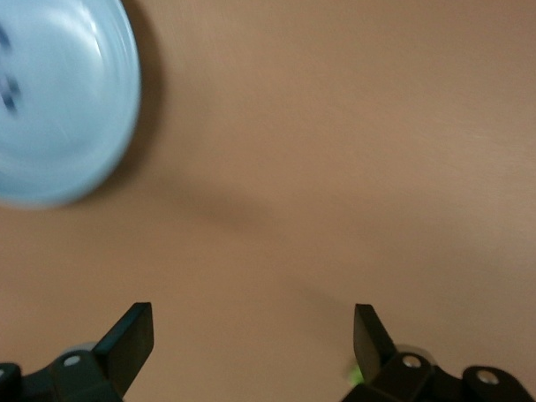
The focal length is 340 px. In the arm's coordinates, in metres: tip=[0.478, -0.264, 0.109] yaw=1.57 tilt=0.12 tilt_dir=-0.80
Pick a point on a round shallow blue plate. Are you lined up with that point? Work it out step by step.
Round shallow blue plate: at (64, 70)
Where the gripper would land: (274, 245)
Offset right in the picture: about -0.158 m
Offset up in the picture: about 0.142 m
Picture right, in the arm's axes = (cos(yaw), sin(yaw)) = (cos(1.57), sin(1.57)) = (0.001, 1.000)
Picture up, in the arm's axes = (-sin(yaw), cos(yaw)) = (-1.000, 0.001)
Move = offset right * picture right + offset up * picture up = -0.158 * (0.001, 1.000) + 0.142 * (-1.000, 0.001) = (-0.142, -0.158) m
Goal = tip + move = (0.478, -0.264) + (-0.142, -0.158) = (0.336, -0.422) m
Distance to move = sqrt((-0.142)^2 + (-0.158)^2) = 0.212 m
Lined up (within 0.02 m)? 0.212 >= 0.02, so no
